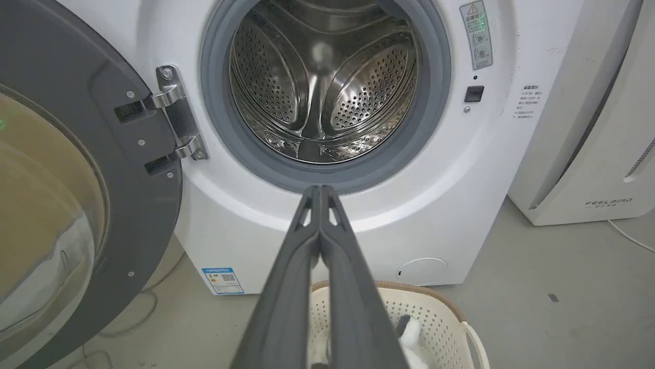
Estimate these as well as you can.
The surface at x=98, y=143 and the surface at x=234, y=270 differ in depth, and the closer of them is the surface at x=98, y=143.
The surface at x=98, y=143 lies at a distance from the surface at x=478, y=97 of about 48.1 centimeters.
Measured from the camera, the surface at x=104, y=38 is 28.0 centimeters away.
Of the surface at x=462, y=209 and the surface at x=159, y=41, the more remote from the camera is the surface at x=462, y=209.
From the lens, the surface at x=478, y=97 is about 34.3 centimeters away.
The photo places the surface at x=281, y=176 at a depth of 42.7 centimeters.
